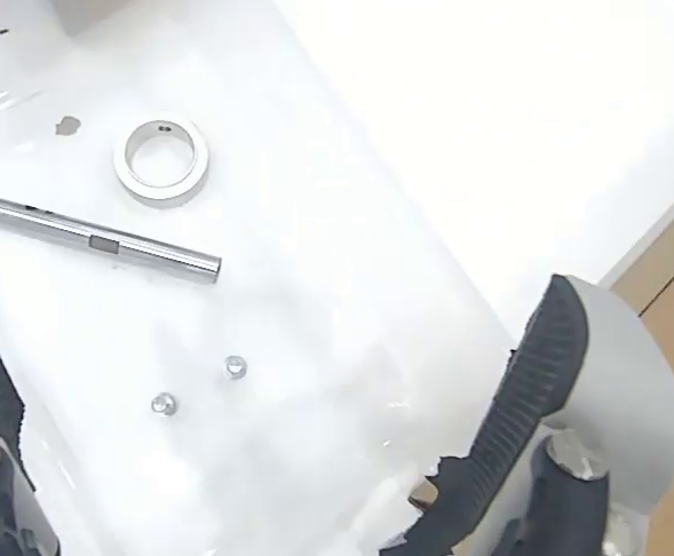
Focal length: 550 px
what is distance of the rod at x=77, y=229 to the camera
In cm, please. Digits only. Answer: 26.7
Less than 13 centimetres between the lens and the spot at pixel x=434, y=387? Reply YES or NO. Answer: NO.
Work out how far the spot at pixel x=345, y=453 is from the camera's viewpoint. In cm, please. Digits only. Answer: 28.2
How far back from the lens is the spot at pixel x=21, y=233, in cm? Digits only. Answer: 27.0
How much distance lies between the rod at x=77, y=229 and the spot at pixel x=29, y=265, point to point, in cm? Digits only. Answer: 3.2
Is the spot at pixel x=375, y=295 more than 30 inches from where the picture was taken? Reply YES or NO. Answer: NO.
